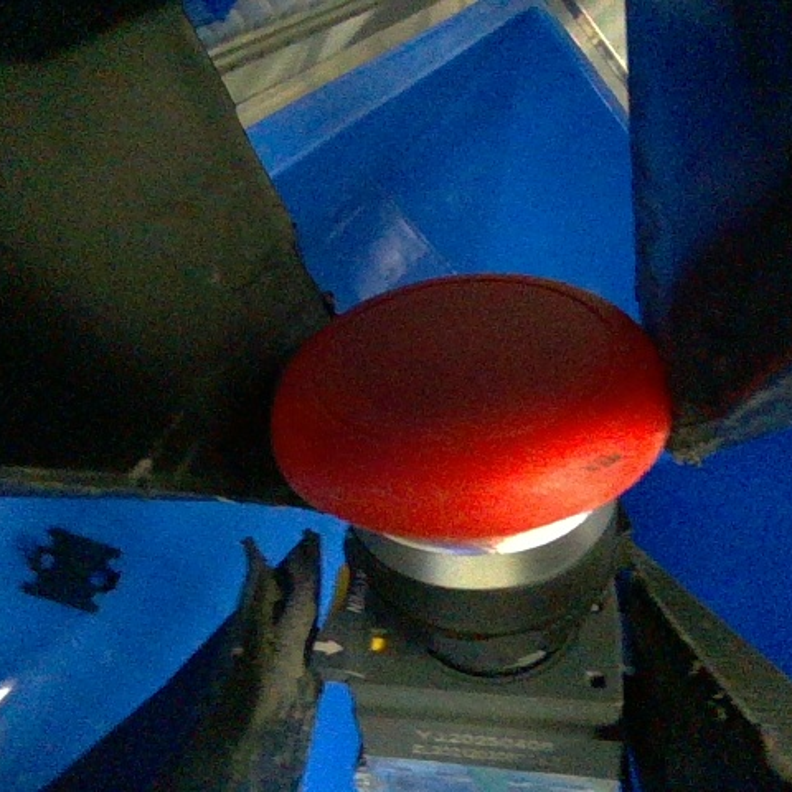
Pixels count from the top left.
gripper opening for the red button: 1.6 inches
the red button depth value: 2.5 inches
